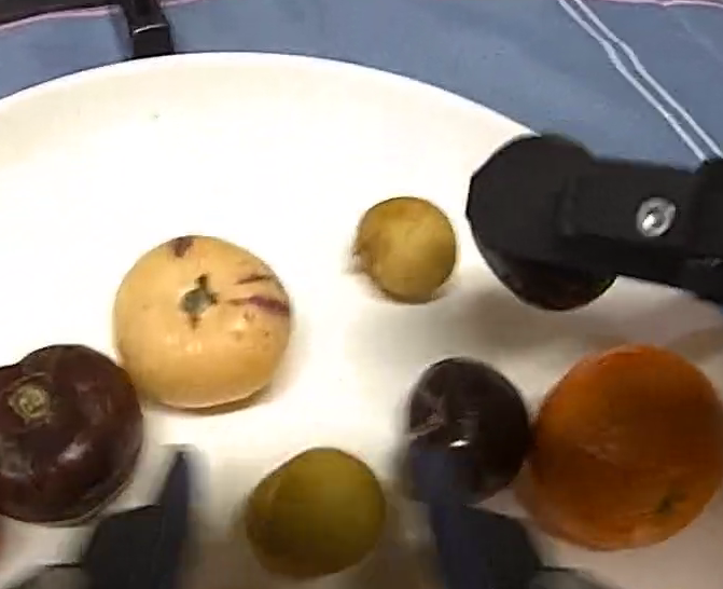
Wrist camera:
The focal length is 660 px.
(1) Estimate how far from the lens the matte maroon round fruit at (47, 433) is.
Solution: 12.0 centimetres
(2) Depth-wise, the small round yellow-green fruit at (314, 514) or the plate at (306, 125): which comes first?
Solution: the small round yellow-green fruit
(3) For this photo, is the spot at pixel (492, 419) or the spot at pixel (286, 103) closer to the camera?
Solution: the spot at pixel (492, 419)
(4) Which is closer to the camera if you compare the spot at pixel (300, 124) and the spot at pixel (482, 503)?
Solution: the spot at pixel (482, 503)
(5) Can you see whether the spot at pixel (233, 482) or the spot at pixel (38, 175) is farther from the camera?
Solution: the spot at pixel (38, 175)
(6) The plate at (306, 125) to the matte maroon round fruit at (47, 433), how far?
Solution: 12.6 centimetres
